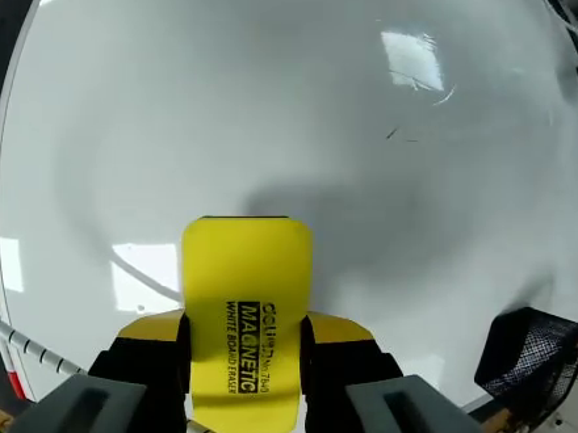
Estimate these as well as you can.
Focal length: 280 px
From where the camera stands, is the surface at column 88, row 257 or the surface at column 251, row 337 closer? Format: JSON
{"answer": "surface at column 251, row 337"}
quick check: the surface at column 390, row 75 or the surface at column 183, row 319 closer to cam? Format: JSON
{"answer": "surface at column 183, row 319"}
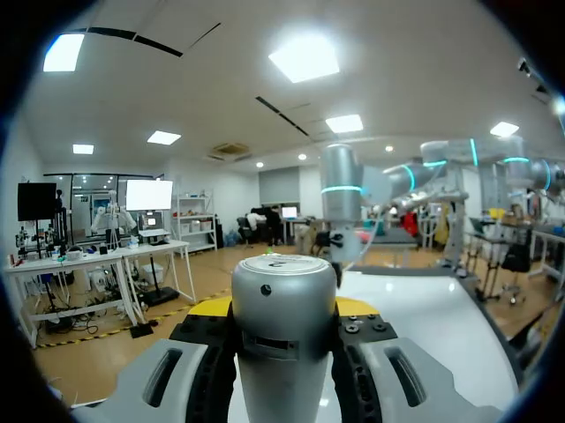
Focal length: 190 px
From where the camera stands, is the surface at column 305, row 68 or the surface at column 229, row 166 closer? Format: JSON
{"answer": "surface at column 305, row 68"}
quick check: the surface at column 218, row 116 or the surface at column 199, row 179 closer to cam? Format: JSON
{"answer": "surface at column 218, row 116"}
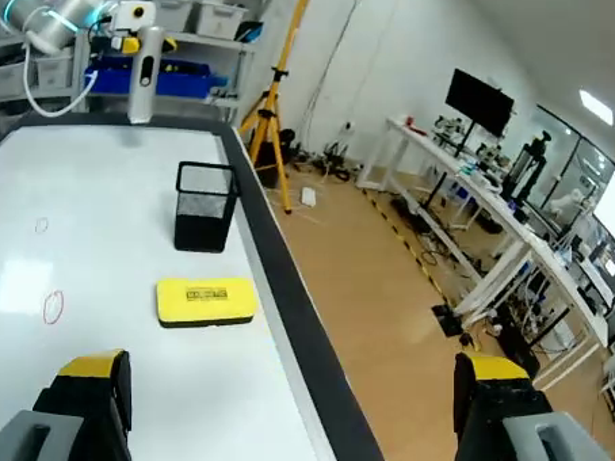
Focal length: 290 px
From where the camera stands, is the surface at column 141, row 277 or the surface at column 84, row 175 closer? Format: JSON
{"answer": "surface at column 141, row 277"}
quick check: the surface at column 122, row 30 or the surface at column 216, row 128 closer to cam? Format: JSON
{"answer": "surface at column 122, row 30"}
